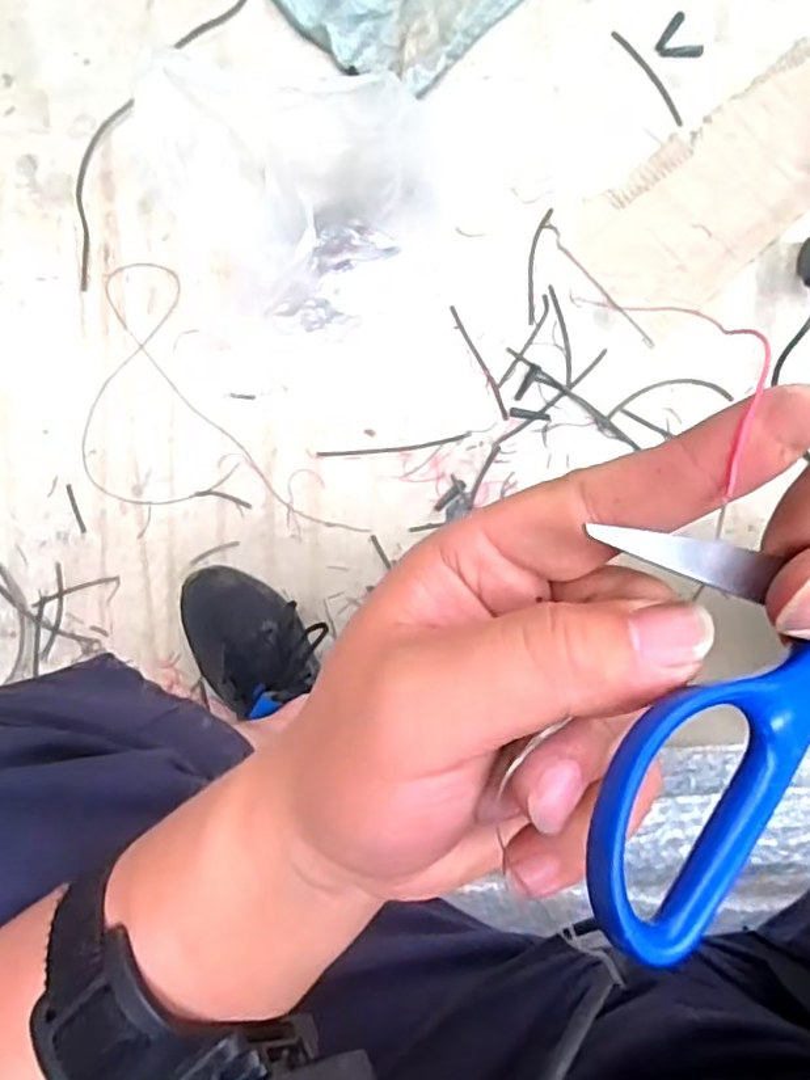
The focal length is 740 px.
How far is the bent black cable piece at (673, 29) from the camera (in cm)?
71.7
